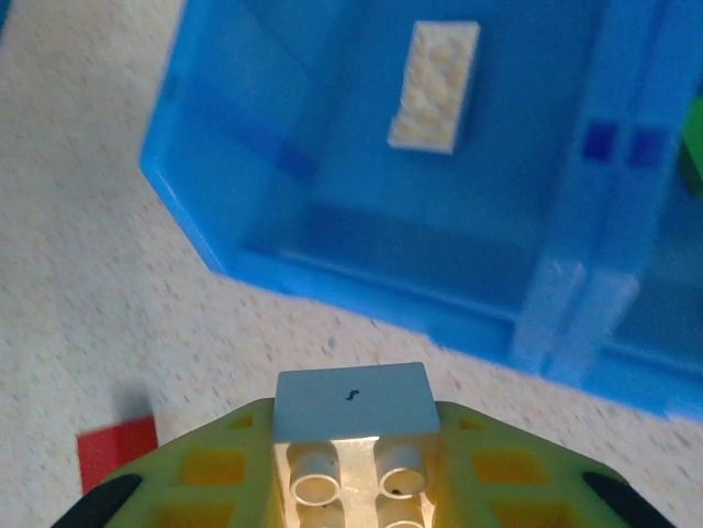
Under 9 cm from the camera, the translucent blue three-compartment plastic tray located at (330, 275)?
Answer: nope
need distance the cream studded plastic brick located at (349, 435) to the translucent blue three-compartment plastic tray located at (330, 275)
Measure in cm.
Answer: 11.7 cm
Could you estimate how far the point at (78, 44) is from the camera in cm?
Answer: 34.8 cm
